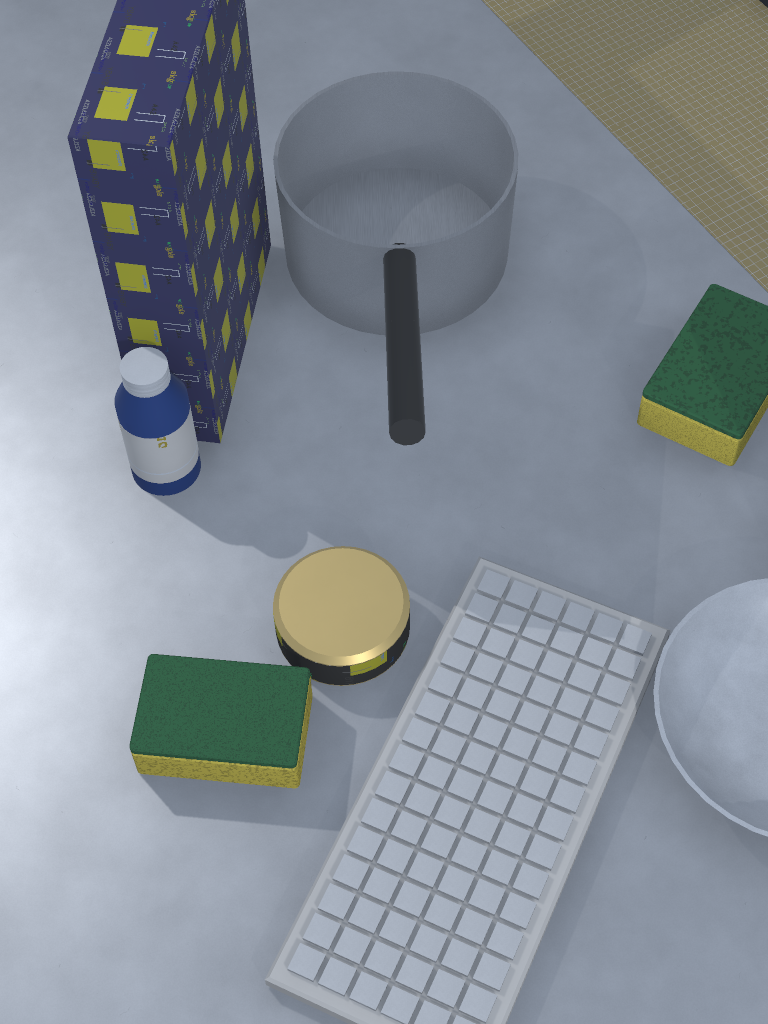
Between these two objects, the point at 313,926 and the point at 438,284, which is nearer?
the point at 313,926

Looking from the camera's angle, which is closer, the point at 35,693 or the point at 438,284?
the point at 35,693

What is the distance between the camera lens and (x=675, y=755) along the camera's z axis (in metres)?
0.942

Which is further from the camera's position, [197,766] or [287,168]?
[287,168]

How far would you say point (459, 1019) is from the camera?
87.5 cm

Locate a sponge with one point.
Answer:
[222, 721]

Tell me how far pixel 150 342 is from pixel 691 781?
16.82 inches

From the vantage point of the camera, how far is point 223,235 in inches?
40.72

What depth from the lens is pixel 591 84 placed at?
2.283 metres

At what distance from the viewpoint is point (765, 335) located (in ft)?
3.615

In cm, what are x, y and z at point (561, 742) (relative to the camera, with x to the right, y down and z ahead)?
(10.6, 13.8, 96.4)

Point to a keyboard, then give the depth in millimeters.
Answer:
(472, 809), 944 millimeters

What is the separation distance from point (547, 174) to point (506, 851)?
1.813ft

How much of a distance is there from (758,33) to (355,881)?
177.0 centimetres

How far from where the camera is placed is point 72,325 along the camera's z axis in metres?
1.164

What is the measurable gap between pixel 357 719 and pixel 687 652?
207 mm

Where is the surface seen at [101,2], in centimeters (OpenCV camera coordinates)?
(-23.7, -42.7, 135.4)

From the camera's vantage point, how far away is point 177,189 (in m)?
0.901

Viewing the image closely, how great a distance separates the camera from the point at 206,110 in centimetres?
94.7
